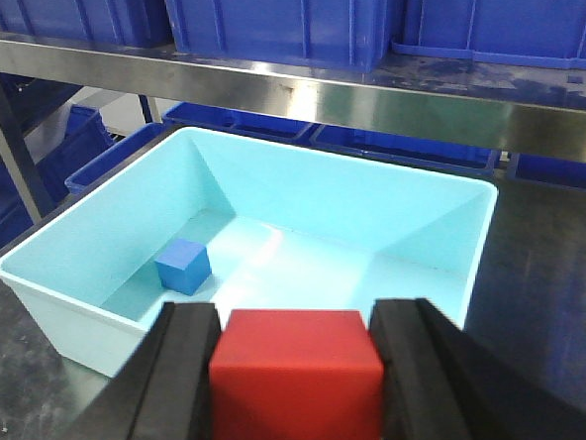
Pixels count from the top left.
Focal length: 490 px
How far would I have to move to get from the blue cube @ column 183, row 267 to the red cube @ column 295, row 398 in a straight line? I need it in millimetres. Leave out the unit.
350

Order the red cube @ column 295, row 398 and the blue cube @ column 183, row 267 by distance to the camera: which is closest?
red cube

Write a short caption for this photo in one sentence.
A gripper holds a red cube in front of a pale turquoise bin with a blue cube inside.

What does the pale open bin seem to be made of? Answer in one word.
Plastic

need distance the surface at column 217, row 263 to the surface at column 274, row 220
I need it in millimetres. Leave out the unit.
80

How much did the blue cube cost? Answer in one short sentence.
I can't tell the blue cube's price from a photo.

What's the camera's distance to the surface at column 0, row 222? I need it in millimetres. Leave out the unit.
1249

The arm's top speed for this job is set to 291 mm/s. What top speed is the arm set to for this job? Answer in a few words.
291 mm/s

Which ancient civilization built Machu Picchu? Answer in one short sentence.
Machu Picchu was built by the Inca, though in the 15th century rather than in ancient times.

